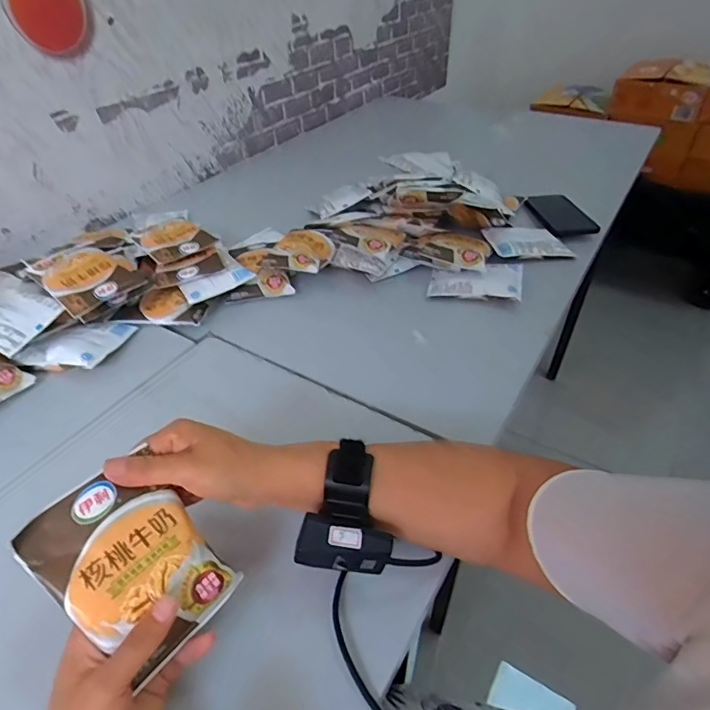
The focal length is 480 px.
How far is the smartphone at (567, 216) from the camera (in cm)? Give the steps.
Edge pixels: (524, 202), (599, 230)
Actual size across the line of sight ≈ 14.2 cm
Size in pixels = √((599 − 524)² + (230 − 202)²) = 80 px
Depth = focal length × actual size ÷ size in pixels = 480 × 14.2 ÷ 80 = 85.2 cm
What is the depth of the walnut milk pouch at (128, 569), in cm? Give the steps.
Edge pixels: (73, 489), (198, 632)
Actual size across the line of sight ≈ 13.1 cm
Size in pixels = √((198 − 73)² + (632 − 489)²) = 190 px
Depth = focal length × actual size ÷ size in pixels = 480 × 13.1 ÷ 190 = 33.1 cm
